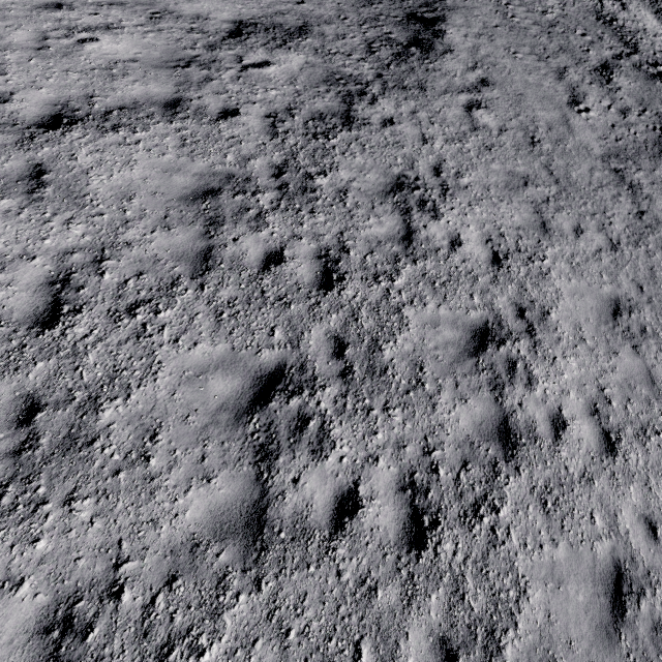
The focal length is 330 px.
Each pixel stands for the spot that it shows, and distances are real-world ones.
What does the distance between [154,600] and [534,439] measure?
5.78 m

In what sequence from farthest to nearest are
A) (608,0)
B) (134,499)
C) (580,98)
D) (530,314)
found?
(608,0) > (580,98) > (530,314) > (134,499)

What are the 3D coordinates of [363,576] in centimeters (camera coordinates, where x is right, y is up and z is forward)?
(40, -303, 409)

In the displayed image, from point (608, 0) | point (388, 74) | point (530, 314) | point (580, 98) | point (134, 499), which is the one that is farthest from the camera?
point (608, 0)

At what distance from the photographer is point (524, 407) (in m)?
5.82

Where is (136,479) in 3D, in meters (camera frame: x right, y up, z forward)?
(-2.33, -1.78, 3.96)

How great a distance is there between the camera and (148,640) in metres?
3.38

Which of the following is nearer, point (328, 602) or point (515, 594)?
point (328, 602)

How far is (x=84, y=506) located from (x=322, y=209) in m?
6.02

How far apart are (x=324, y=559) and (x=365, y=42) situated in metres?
13.8

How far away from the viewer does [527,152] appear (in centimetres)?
1003

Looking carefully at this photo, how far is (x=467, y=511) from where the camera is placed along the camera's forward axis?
4754mm

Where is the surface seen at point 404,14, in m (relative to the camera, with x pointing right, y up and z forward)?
(2.72, 11.63, 12.18)

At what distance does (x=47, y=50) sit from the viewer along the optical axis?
6.93m

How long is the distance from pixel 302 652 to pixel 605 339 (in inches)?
310

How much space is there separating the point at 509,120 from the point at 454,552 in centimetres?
1219

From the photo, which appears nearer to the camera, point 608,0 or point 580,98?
point 580,98

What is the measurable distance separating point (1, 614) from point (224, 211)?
5.91 meters

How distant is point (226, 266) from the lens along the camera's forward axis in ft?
18.4

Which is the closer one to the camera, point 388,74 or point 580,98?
point 388,74

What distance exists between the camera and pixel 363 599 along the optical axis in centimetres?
398

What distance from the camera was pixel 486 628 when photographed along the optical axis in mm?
4160

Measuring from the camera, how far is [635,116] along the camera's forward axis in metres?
12.7
